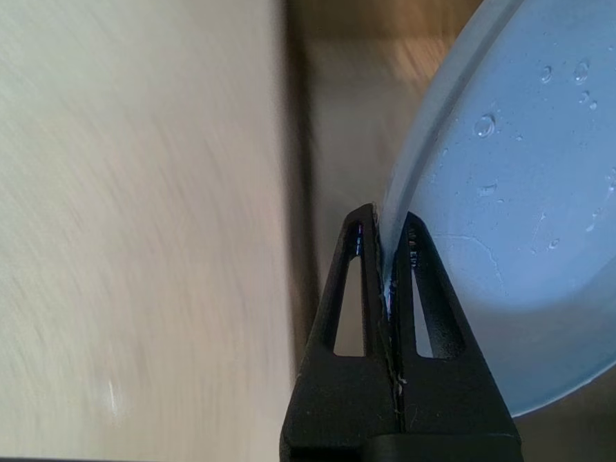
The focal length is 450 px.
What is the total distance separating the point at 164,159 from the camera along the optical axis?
10.15 inches

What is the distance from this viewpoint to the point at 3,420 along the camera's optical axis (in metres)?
0.256

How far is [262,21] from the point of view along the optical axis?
25.9cm

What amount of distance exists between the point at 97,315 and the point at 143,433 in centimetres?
7.4

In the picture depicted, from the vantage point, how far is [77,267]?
0.257 metres

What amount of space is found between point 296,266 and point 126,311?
0.099 meters

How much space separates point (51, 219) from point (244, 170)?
0.359 ft

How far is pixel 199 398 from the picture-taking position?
0.267 m

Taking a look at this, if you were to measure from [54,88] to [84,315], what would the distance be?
126 millimetres

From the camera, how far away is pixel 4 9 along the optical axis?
24.9 centimetres

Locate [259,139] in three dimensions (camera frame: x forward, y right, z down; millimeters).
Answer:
(259, -27, -52)

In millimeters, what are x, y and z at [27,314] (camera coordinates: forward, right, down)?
(257, -155, 47)

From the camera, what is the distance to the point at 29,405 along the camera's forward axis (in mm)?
257

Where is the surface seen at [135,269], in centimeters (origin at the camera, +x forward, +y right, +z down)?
(25.8, -9.7, 2.2)

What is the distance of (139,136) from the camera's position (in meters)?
0.257

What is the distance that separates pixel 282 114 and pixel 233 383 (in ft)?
0.524

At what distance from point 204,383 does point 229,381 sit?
0.047 ft

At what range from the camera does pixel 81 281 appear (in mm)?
257
